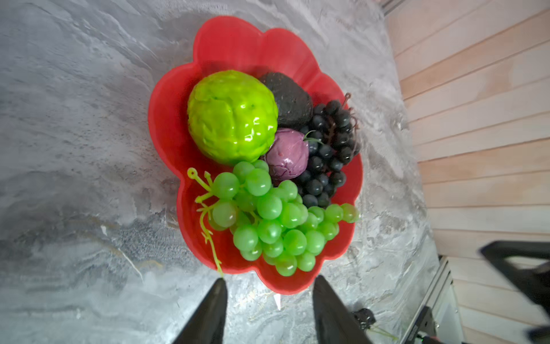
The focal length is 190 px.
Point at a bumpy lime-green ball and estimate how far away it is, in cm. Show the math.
Location: (232, 106)
Endpoints: (188, 125), (277, 109)
Size in pixels = √((277 − 188)² + (125 − 109)²) = 90 px
Real size ≈ 7.0 cm
Distance = focal length × real size / size in pixels = 190 × 7.0 / 90 = 14.8 cm
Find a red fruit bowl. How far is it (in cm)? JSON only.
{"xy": [232, 46], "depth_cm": 17.9}
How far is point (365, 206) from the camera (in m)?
0.360
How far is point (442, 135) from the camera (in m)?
0.548
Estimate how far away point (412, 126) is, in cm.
59.7
